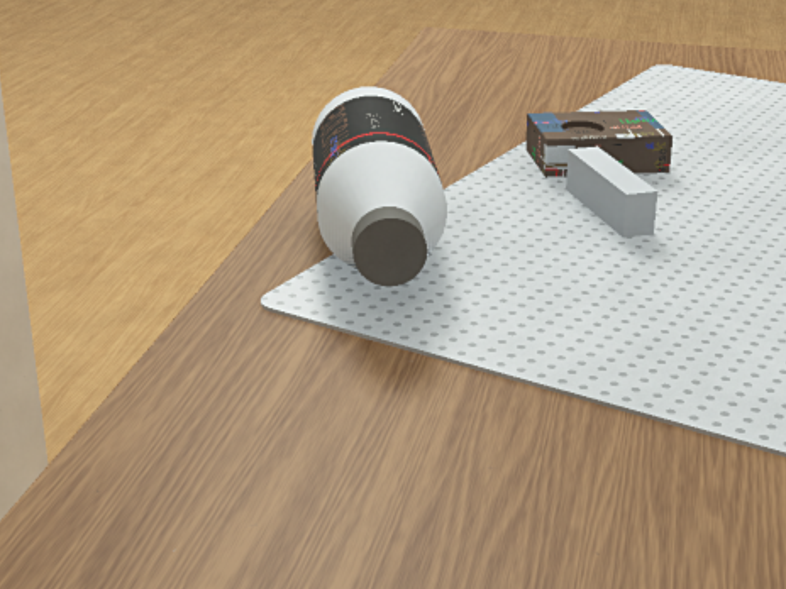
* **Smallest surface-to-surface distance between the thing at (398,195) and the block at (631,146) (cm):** 7.0 cm
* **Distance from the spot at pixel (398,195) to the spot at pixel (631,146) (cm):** 19.9 cm
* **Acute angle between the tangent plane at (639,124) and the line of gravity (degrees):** 90°
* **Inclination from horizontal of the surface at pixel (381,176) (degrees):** 28°
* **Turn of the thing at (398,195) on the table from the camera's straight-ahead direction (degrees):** 5°
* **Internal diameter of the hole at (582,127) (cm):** 2.3 cm
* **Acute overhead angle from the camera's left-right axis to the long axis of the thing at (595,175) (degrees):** 73°
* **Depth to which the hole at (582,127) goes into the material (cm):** 0.4 cm
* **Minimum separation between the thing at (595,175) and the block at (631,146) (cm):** 1.7 cm
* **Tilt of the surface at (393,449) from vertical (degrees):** 90°
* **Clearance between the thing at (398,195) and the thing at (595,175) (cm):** 7.4 cm
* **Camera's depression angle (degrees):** 25°
